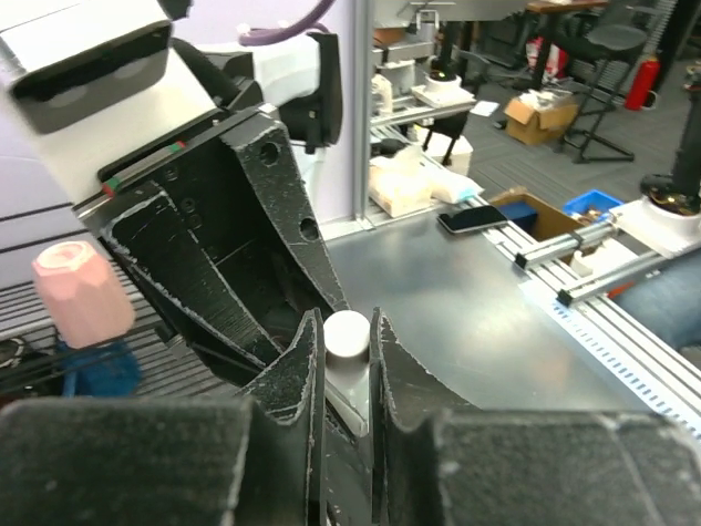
Q: what depth is the white cap at (348, 332) at
A rough figure will do.
A: 13cm
Q: how far away is the spot at (517, 255) from the camera in this shot
A rough figure will do.
A: 83cm
Q: Which is nearer in depth, the spot at (432, 64) or the spot at (474, 213)?
A: The spot at (474, 213)
Q: quick check: the spot at (359, 16) or the spot at (348, 357) closer to cam?
A: The spot at (348, 357)
Q: What's the z-distance of the spot at (519, 189) from the camera? A rough figure will do.
A: 165cm
